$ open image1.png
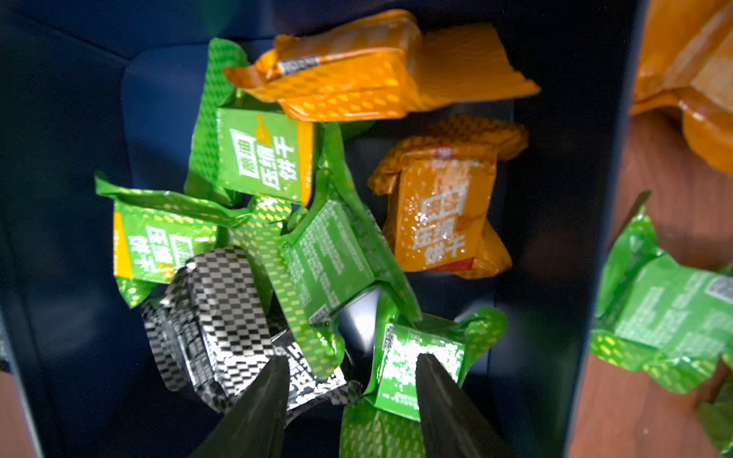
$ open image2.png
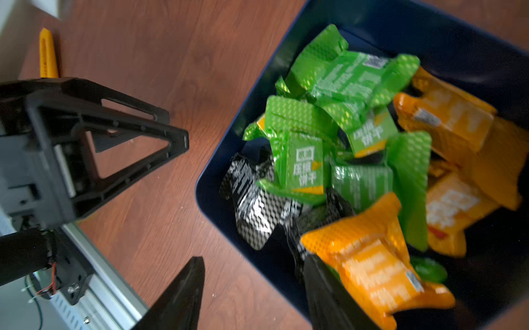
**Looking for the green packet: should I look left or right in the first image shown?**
left

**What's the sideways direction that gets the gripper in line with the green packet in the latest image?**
right

